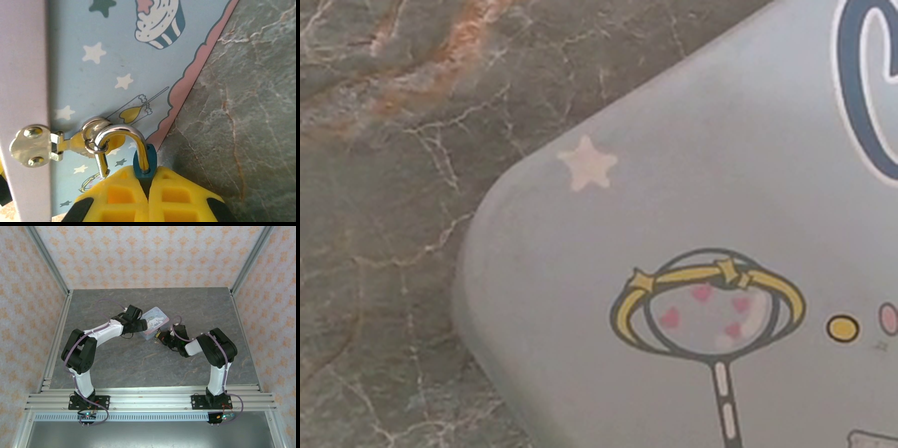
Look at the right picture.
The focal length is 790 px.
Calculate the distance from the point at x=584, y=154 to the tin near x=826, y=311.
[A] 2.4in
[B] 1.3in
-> B
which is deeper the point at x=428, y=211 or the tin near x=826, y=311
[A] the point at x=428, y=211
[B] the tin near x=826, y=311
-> A
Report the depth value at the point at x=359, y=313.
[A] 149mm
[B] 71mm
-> A
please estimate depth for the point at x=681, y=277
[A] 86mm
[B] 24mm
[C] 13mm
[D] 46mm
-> A
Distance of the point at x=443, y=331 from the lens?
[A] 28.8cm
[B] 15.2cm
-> B
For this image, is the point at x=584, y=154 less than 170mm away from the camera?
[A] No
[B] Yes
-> B
